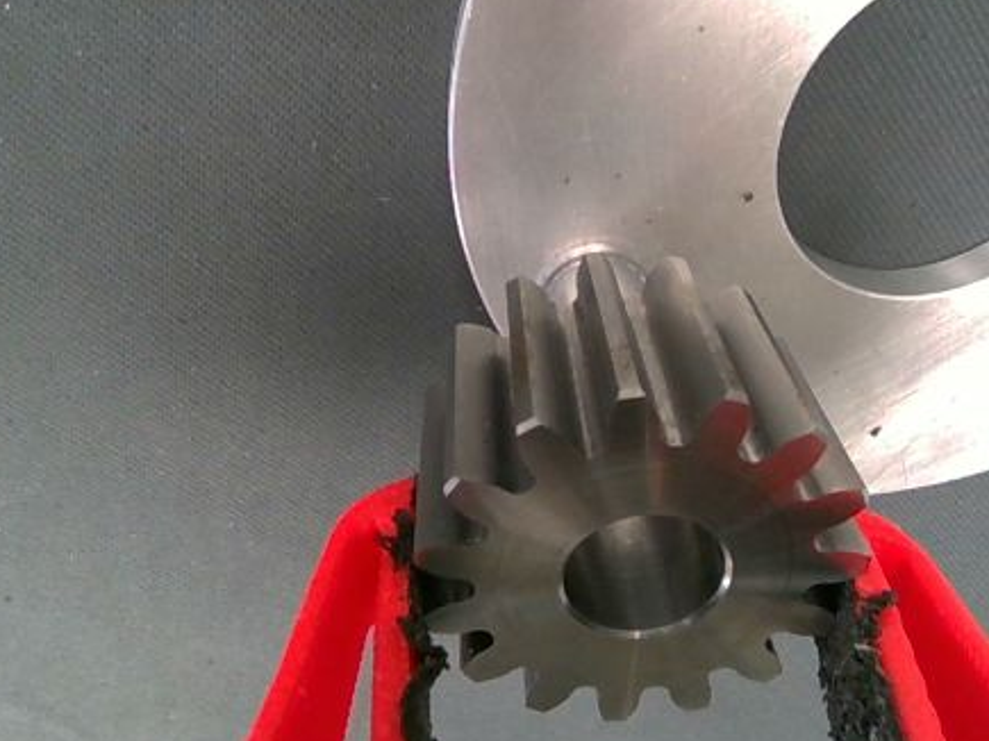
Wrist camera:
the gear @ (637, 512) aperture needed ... 39 millimetres
